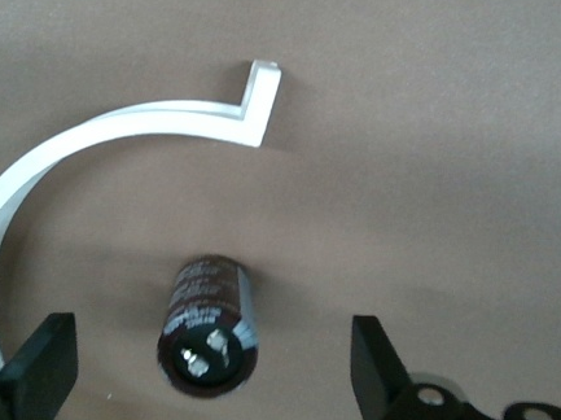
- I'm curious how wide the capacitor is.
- 0.026 m.
